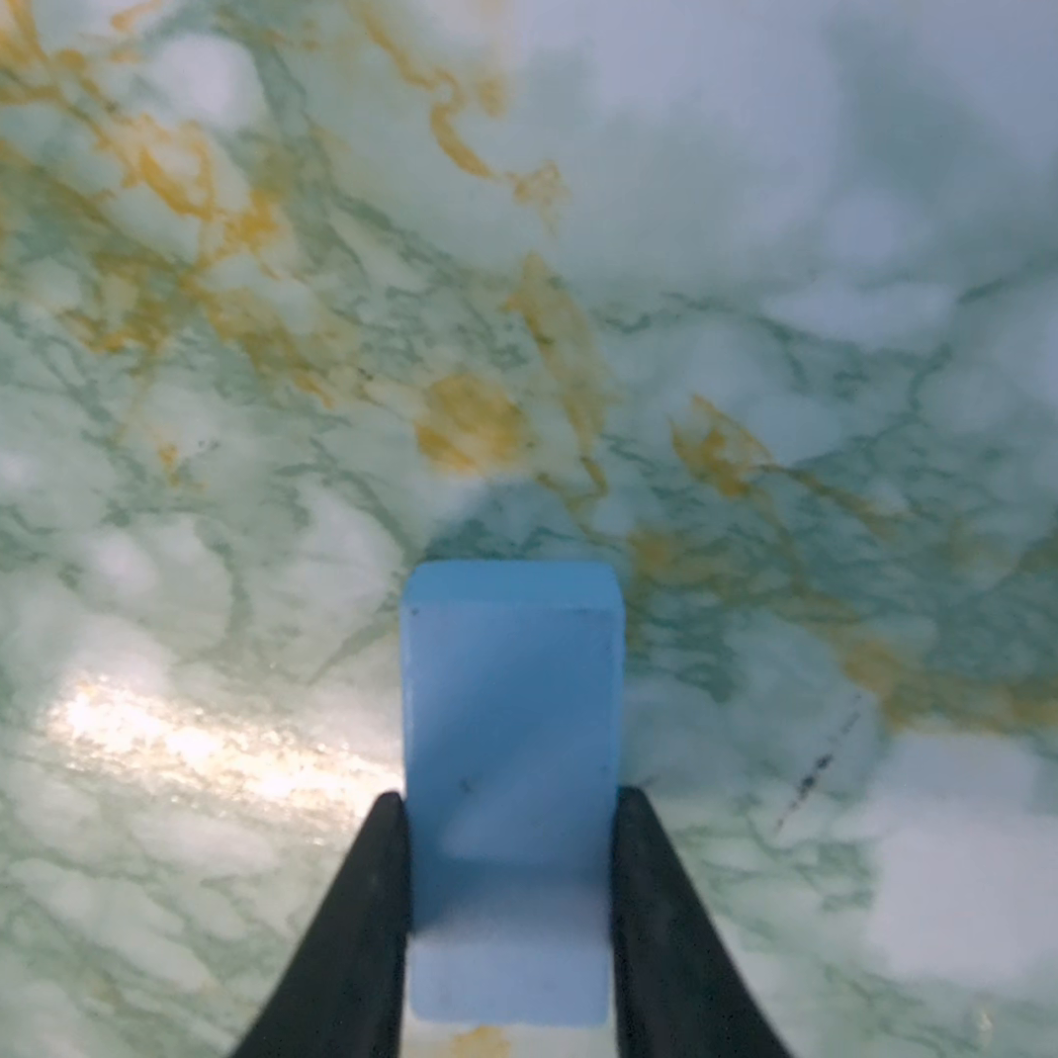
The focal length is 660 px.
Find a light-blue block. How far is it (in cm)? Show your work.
Location: (510, 631)
Edge pixels: (405, 792), (616, 794)
Span in pixels = sqrt((616 - 405)^2 + (794 - 792)^2) = 211 px
Real span ≈ 2.7 cm
Depth = focal length * real span / span in pixels = 660 * 2.7 / 211 = 8.4 cm
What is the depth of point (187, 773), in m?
0.108
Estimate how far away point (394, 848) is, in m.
0.083
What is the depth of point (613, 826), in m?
0.086
